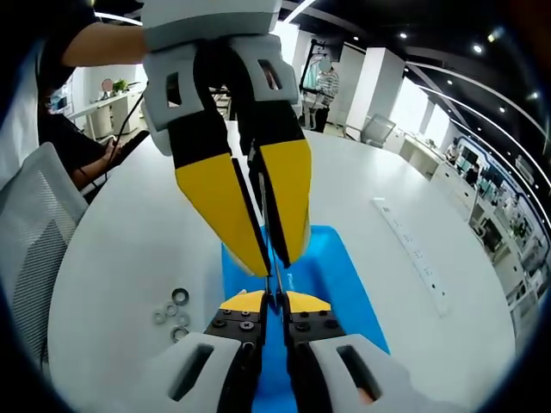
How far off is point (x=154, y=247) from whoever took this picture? Maybe 18.5 cm.
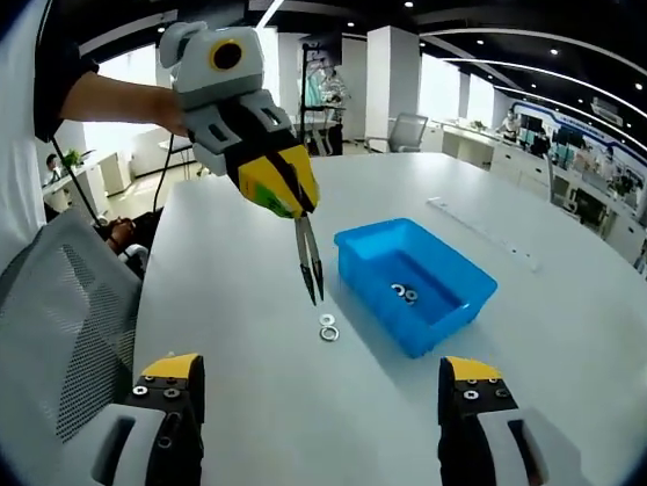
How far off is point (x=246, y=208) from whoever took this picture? Maybe 48.2 cm.
